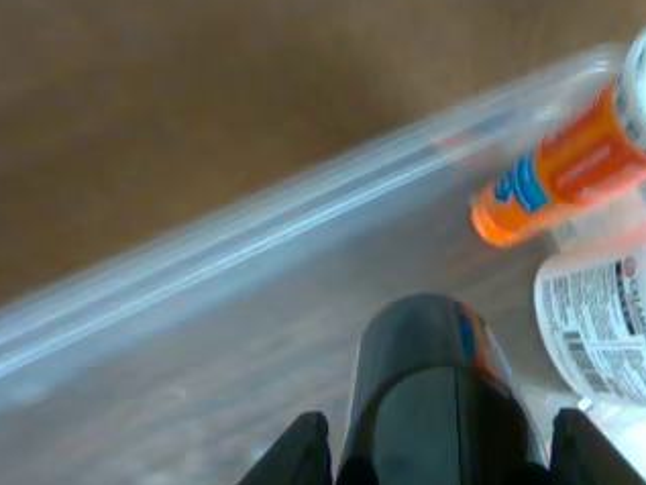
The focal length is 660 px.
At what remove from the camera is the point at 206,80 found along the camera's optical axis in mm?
285

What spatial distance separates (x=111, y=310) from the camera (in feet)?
0.876

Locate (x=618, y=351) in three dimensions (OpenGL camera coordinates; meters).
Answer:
(0.098, -0.037, -0.208)

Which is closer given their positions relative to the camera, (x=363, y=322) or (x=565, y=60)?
(x=363, y=322)

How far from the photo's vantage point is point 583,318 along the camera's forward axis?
8.87 inches

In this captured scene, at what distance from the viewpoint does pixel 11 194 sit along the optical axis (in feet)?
0.896

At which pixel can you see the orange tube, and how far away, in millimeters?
(587,162), 170 millimeters

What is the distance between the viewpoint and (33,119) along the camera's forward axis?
279mm

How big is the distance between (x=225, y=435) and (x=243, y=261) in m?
0.065

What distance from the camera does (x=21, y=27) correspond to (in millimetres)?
285

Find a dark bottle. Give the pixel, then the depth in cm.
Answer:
(445, 426), 8.8 cm

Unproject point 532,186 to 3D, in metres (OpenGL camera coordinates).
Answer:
(0.066, 0.018, -0.201)

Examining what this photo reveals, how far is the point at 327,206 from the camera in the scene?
27.7 centimetres

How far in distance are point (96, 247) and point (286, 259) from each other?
7.0 centimetres

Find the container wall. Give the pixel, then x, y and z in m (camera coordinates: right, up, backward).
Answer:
(100,304), at (-0.081, -0.023, -0.267)

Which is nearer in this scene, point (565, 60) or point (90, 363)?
point (90, 363)

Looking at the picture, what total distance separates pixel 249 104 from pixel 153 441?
0.135 meters

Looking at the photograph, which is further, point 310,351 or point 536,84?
point 536,84

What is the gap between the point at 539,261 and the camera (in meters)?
0.278

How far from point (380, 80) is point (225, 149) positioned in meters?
0.072
